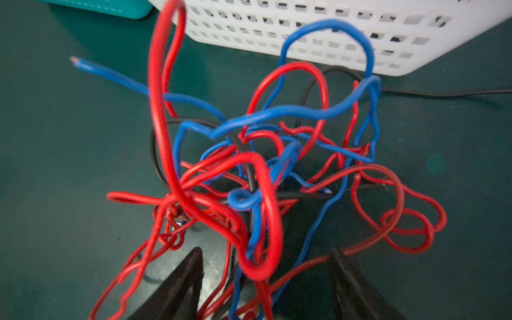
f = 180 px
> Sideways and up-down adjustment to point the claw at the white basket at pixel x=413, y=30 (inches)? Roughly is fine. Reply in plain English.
For a straight-on approach to the white basket at pixel x=413, y=30, shift the end effector 3 inches right and 4 inches up.
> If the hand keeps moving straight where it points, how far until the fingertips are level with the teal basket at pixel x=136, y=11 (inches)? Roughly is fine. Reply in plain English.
In the gripper's forward direction, the gap from the tips to the teal basket at pixel x=136, y=11 measures 7 inches.
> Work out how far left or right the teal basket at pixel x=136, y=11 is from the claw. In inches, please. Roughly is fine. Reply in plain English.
The horizontal offset in the image from the tool tip to the teal basket at pixel x=136, y=11 is 5 inches left.
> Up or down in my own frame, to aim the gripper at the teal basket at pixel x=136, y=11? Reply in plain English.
In the gripper's frame, the vertical direction toward the teal basket at pixel x=136, y=11 is up.
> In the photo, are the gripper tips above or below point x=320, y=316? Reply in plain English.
The gripper tips appear above point x=320, y=316 in the photo.
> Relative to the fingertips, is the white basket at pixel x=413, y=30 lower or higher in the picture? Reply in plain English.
The white basket at pixel x=413, y=30 is higher in the picture.
